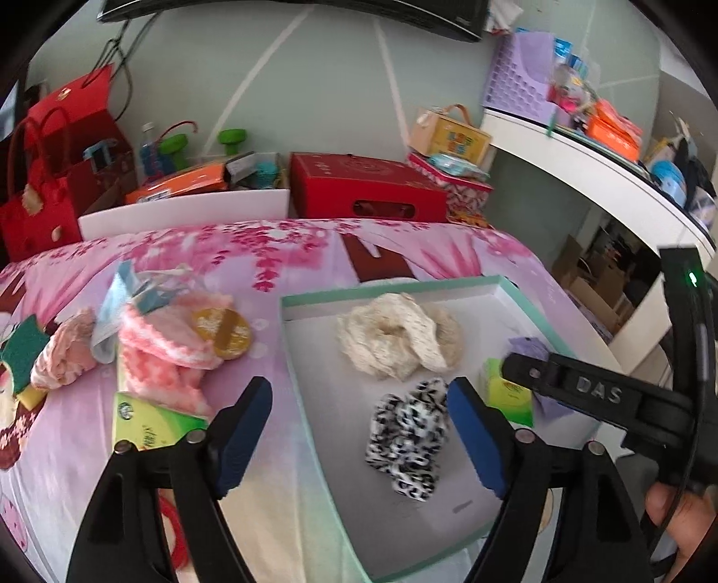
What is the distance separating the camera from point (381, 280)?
0.338 metres

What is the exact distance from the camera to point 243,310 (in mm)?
258

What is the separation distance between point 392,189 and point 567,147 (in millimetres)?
460

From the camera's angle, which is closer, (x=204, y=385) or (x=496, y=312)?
(x=204, y=385)

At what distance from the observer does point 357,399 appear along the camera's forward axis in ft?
0.687

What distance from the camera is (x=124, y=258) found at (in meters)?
0.272

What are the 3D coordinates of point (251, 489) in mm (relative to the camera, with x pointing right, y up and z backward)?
(-70, -118, -142)

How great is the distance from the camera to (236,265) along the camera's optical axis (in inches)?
12.08

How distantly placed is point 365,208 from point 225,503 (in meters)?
0.531

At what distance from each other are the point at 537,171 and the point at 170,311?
53.01 inches

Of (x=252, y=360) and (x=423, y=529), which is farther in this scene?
(x=252, y=360)

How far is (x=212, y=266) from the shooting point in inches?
11.70

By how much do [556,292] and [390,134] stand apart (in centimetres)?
61.3

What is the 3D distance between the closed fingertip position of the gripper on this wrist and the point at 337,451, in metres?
0.081

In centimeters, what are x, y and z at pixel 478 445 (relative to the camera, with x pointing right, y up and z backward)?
(4.0, -4.6, -7.8)

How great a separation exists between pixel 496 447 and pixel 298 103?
768mm

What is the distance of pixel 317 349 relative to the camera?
23.9 centimetres

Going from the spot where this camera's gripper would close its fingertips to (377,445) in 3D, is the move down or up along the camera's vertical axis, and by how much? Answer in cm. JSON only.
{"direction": "down", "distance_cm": 5.0}

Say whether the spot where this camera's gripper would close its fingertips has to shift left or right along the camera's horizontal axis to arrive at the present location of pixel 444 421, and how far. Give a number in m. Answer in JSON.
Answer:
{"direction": "right", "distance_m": 0.054}

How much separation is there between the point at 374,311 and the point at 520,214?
1.168 m

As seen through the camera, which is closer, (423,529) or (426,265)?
(423,529)

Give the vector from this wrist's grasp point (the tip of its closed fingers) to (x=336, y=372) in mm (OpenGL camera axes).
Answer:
(-17, -19, -94)

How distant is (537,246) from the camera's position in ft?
4.152

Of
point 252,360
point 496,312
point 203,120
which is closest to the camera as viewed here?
point 252,360

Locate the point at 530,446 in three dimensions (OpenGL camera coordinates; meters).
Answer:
(0.052, -0.042, -0.064)

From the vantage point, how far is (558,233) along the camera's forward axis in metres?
1.252

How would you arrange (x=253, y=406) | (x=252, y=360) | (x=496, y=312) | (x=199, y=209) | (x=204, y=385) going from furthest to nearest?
(x=199, y=209) → (x=496, y=312) → (x=252, y=360) → (x=204, y=385) → (x=253, y=406)
